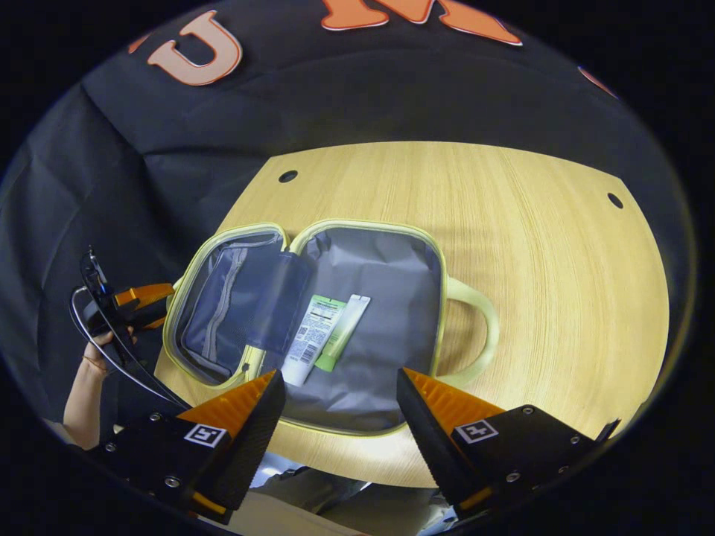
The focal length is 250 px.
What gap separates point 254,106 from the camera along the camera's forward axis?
0.441 m

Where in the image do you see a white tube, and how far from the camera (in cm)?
[309,339], 31.7 cm

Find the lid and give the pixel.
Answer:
[227, 306]

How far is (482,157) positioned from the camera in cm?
48.3

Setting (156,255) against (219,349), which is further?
(156,255)

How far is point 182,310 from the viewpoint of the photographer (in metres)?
0.357

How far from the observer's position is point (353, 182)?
531 mm

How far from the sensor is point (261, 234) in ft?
1.374

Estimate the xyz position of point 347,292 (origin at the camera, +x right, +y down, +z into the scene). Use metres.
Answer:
(-0.015, 0.044, 0.368)

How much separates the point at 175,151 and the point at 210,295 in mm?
636

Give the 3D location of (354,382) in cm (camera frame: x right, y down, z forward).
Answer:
(-0.1, 17.0, 28.4)

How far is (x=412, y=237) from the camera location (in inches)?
12.62

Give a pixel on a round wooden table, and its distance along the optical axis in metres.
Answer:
[526, 246], 0.349 metres

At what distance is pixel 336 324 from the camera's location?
33.2 cm

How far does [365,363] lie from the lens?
0.972 ft

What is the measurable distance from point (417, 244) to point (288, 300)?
203 millimetres

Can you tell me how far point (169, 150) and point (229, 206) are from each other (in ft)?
1.180

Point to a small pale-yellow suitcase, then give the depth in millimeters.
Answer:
(369, 334), 320 millimeters

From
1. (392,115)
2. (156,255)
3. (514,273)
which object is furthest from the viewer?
(156,255)

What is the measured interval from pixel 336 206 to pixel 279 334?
1.074 feet

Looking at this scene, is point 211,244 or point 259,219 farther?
point 259,219
